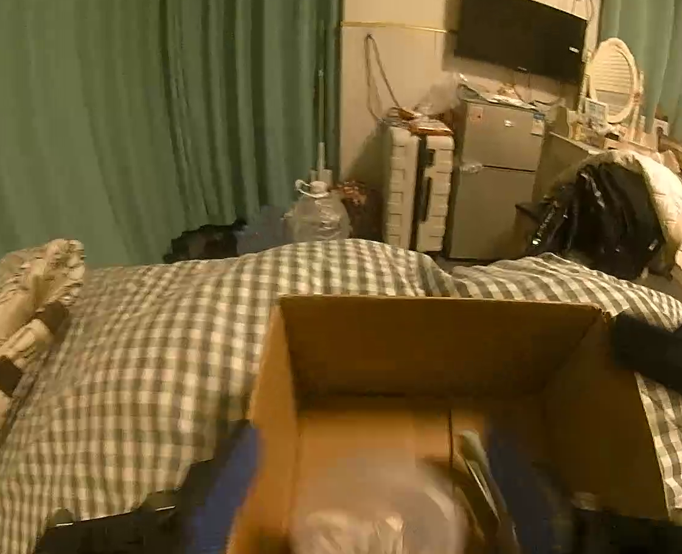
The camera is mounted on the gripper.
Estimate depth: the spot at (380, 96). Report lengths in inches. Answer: Roughly 69.9 in.
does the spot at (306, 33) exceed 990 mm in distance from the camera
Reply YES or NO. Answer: YES.
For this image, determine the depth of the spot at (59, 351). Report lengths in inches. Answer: Roughly 14.3 in.
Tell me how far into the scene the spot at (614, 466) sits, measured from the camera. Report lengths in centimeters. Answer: Roughly 15.9 cm.
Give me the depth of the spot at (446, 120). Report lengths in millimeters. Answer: Roughly 1615 mm.
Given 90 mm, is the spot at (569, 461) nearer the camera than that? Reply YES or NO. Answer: NO.
